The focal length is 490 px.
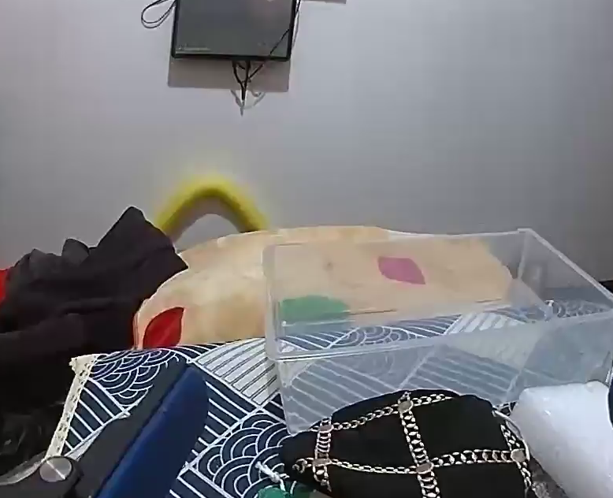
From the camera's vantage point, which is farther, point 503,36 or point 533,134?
point 533,134

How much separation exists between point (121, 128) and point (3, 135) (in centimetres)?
47.4

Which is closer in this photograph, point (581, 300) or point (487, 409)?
point (487, 409)

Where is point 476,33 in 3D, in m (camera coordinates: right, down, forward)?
(0.602, -0.804, 1.587)

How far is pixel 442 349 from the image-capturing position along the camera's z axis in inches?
11.19

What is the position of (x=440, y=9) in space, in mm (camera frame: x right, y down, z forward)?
(449, -866, 1541)

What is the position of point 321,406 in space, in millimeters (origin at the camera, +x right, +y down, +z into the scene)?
(7, 100, 298)

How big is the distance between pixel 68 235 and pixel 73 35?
693 mm

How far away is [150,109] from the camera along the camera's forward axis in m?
1.532

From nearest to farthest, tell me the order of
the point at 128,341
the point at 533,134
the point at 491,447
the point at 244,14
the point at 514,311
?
the point at 491,447
the point at 514,311
the point at 128,341
the point at 244,14
the point at 533,134

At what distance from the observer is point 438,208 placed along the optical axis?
1813 millimetres

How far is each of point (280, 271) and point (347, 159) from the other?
1.323 m

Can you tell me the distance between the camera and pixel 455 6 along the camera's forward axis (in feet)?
5.061

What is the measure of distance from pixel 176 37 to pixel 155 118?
281 millimetres

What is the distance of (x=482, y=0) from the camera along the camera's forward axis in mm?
1544

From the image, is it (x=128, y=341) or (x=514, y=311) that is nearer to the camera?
(x=514, y=311)

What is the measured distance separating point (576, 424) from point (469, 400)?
0.065 m

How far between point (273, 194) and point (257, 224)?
0.391ft

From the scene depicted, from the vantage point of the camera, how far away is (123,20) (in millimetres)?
1412

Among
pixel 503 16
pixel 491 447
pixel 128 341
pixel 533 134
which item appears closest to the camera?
pixel 491 447

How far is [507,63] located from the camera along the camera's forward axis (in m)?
1.642

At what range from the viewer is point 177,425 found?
3.95 inches

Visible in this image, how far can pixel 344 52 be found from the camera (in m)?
1.558
